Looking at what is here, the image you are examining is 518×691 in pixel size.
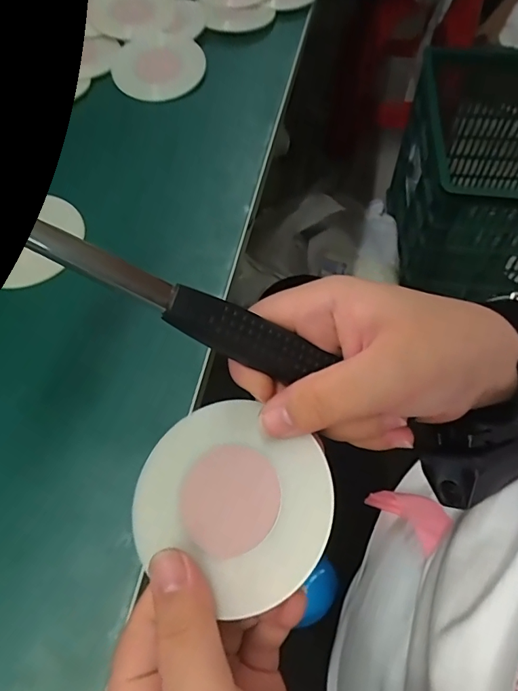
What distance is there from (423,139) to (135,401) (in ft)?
2.97

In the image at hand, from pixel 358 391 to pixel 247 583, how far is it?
87 mm

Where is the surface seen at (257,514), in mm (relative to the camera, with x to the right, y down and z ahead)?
(0, 71, 194)

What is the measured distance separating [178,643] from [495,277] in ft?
3.36

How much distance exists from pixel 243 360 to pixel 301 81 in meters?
1.20

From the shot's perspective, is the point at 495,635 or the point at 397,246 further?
the point at 397,246

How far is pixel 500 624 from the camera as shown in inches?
8.07

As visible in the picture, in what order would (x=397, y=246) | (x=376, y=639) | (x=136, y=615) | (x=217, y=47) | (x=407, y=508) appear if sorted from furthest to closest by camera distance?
(x=397, y=246)
(x=217, y=47)
(x=407, y=508)
(x=376, y=639)
(x=136, y=615)

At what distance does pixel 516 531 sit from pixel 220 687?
0.17 meters

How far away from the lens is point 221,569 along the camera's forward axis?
187mm

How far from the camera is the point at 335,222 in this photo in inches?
42.40

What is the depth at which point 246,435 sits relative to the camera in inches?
8.28

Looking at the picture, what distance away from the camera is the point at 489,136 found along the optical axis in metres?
1.20

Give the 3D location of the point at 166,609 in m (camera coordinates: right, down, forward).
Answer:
(-0.034, 0.098, 0.172)

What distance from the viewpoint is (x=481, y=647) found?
0.21 meters

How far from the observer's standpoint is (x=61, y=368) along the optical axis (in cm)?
38.1

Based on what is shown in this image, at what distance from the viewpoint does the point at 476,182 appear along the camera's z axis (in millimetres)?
1301

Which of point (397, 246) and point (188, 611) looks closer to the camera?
point (188, 611)

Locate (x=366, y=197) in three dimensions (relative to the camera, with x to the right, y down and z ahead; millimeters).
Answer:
(394, -543, 1700)

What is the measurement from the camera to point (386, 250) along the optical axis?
1108 millimetres

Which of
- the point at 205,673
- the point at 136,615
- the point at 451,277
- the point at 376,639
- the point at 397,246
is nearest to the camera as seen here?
the point at 205,673

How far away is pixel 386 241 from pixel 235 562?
1.05 meters
